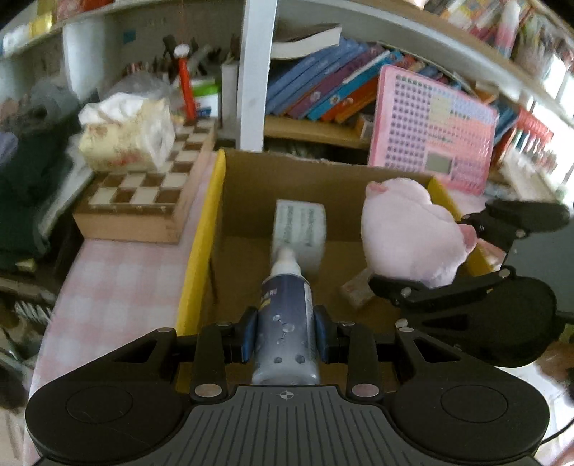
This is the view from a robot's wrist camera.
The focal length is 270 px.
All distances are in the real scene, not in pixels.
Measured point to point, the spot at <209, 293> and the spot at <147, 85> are 42 centimetres apart.
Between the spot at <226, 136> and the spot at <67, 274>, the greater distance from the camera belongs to the spot at <226, 136>.
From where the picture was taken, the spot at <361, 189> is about 27 centimetres away.
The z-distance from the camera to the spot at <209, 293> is 19 centimetres.
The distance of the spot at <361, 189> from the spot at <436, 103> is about 33 centimetres.
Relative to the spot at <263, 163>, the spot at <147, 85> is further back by 12 centimetres.
